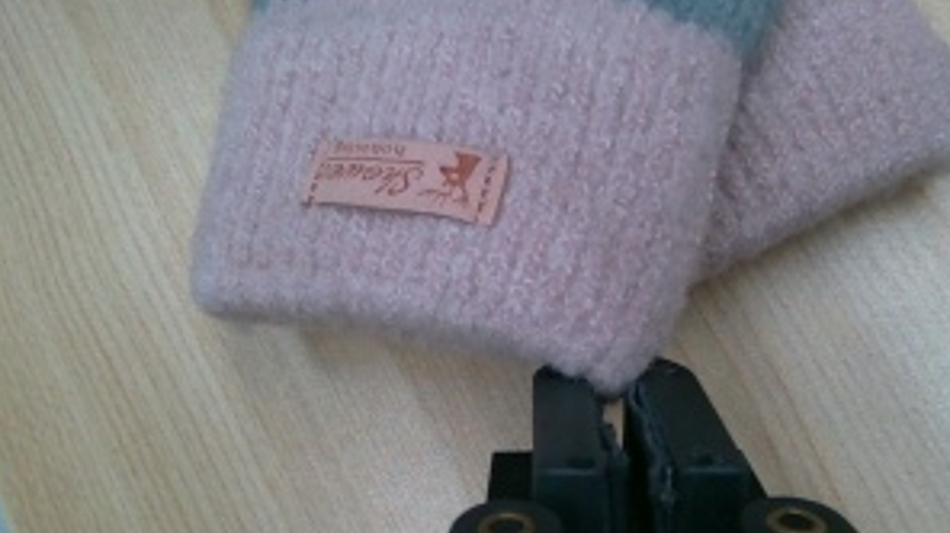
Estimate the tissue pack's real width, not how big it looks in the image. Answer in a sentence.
I can't tell, because I don't see any tissue pack.
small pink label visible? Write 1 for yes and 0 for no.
1
